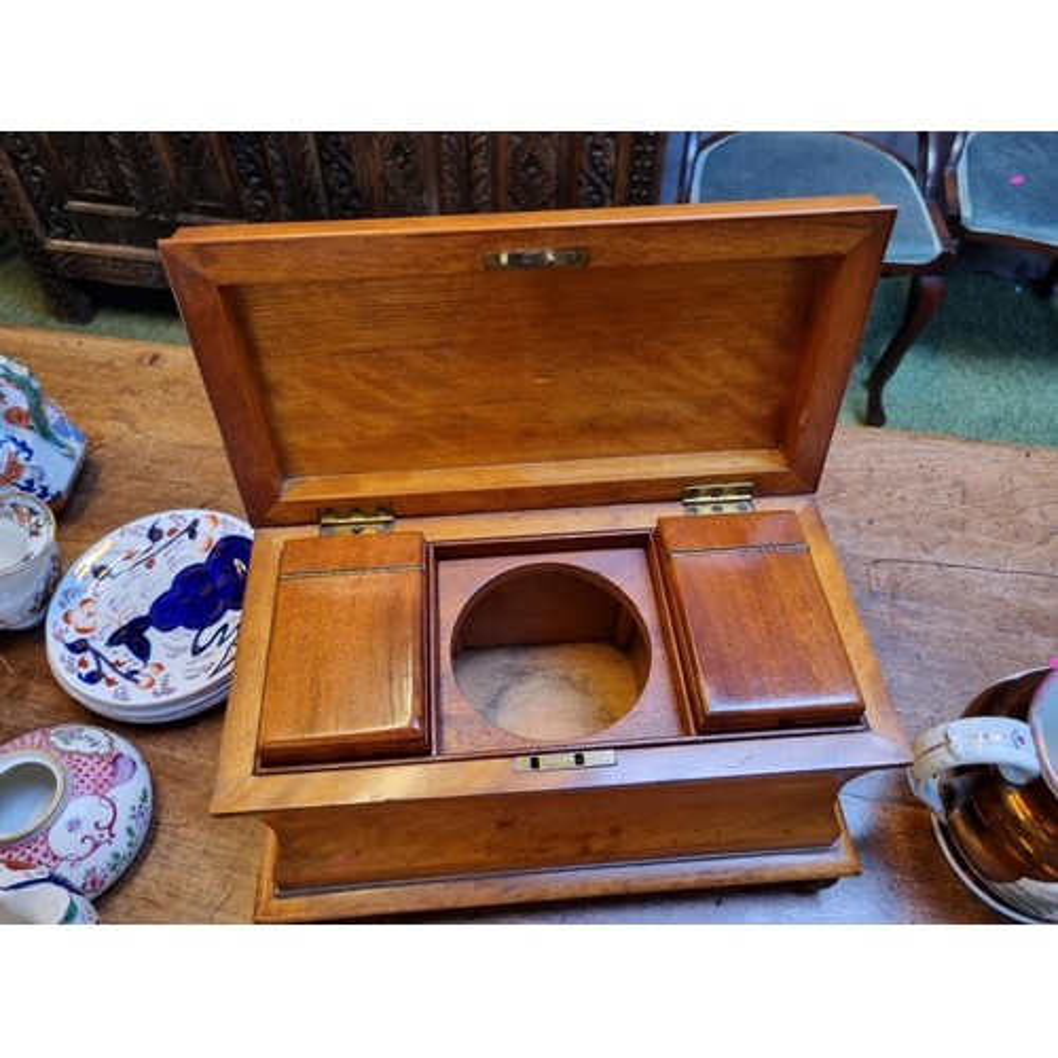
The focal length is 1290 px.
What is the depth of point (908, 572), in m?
0.758
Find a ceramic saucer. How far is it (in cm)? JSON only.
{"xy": [153, 616], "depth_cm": 73.5}
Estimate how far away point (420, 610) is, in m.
0.615
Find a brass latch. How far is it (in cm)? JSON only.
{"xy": [536, 259], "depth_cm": 57.5}
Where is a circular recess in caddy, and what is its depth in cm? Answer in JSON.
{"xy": [551, 652], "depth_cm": 72.4}
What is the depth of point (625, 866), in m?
0.645
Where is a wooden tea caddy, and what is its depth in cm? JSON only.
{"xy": [542, 546], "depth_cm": 66.1}
